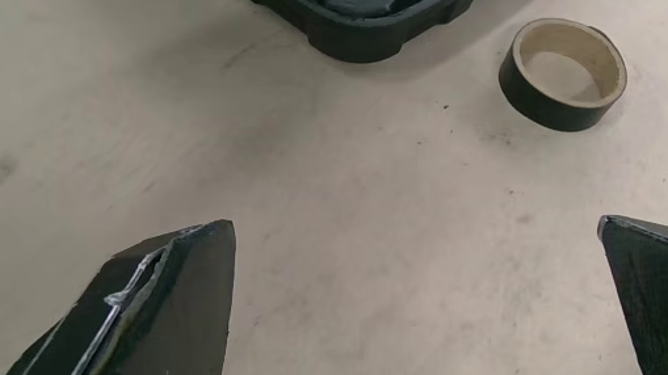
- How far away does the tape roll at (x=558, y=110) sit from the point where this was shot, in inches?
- Somewhere near 8.7 in.
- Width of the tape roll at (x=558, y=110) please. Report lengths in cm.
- I'd say 5.0 cm.
